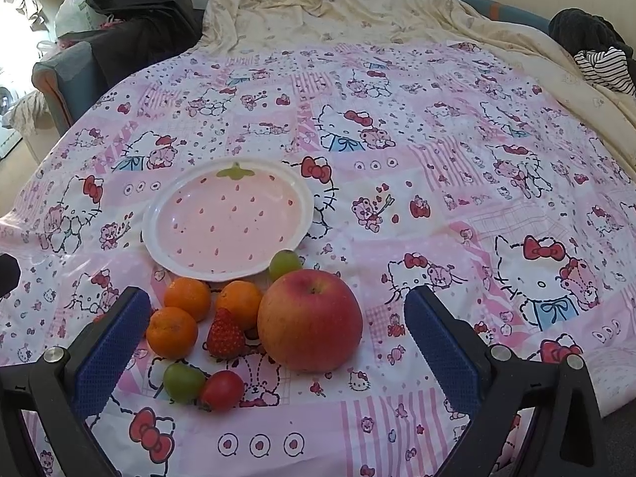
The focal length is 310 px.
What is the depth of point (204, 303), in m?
0.256
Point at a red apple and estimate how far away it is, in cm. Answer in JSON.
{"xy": [310, 314], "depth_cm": 19.9}
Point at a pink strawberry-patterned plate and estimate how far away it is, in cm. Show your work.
Location: (219, 224)
Edge pixels: (147, 248), (309, 190)
Size in the image = √((309 - 147)² + (248 - 190)²) = 172 px
True size ≈ 19.7 cm
Distance = focal length × true size / size in the image = 310 × 19.7 / 172 = 35.5 cm
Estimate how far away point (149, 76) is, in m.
0.641
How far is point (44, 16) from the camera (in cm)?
203.8
